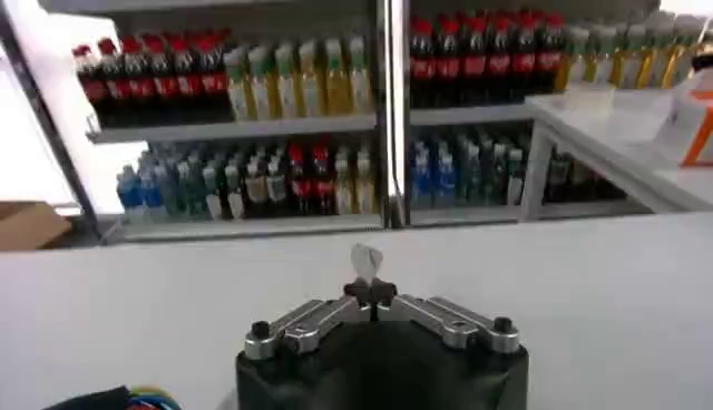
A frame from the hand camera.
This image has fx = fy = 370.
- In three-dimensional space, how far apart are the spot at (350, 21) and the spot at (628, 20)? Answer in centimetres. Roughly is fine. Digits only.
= 88
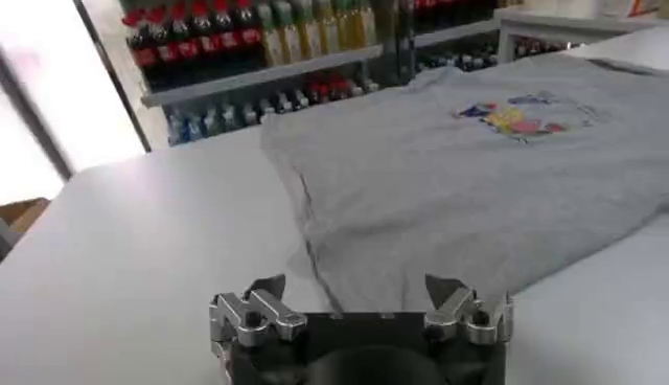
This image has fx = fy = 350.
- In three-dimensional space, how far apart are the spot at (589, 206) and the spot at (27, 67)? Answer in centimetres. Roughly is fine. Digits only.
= 218
